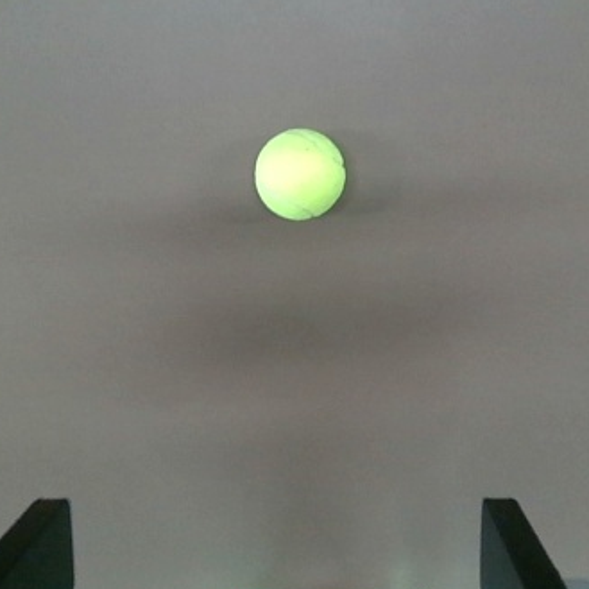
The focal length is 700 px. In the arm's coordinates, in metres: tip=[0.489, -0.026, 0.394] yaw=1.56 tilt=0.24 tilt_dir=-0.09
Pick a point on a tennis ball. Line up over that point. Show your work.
Tennis ball: at (299, 172)
Where the gripper would land: (315, 181)
Offset right in the image ~ -0.011 m
Offset up in the image ~ 0.007 m
Image right, in the arm's axes = (cos(yaw), sin(yaw)) = (cos(1.56), sin(1.56)) = (0.011, 1.000)
Image up, in the arm's axes = (-sin(yaw), cos(yaw)) = (-1.000, 0.011)
Move = offset right * image right + offset up * image up = -0.011 * (0.011, 1.000) + 0.007 * (-1.000, 0.011) = (-0.007, -0.011) m
Goal = tip + move = (0.489, -0.026) + (-0.007, -0.011) = (0.482, -0.037) m
Length of the move = sqrt((-0.007)**2 + (-0.011)**2) = 0.013 m
Already lined up (within 0.02 m)? 0.013 < 0.02, so yes
